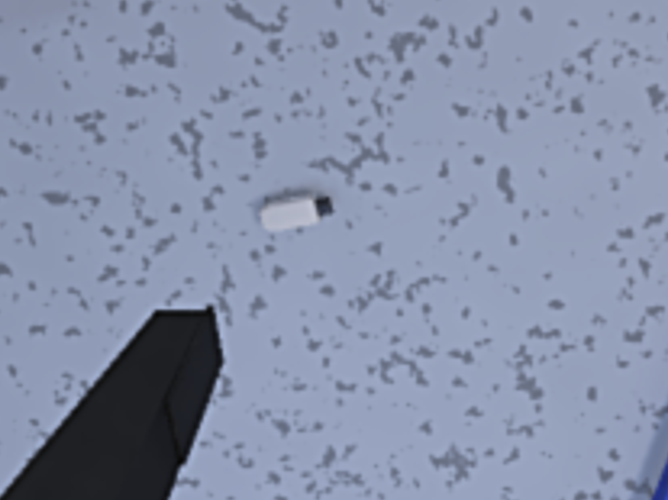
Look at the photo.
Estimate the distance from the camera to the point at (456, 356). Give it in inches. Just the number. 16.3
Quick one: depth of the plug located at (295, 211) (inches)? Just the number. 15.3
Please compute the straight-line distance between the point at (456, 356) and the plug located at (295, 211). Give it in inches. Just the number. 4.3
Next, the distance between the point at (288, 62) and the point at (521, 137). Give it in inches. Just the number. 4.4
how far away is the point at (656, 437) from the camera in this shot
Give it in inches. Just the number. 16.2
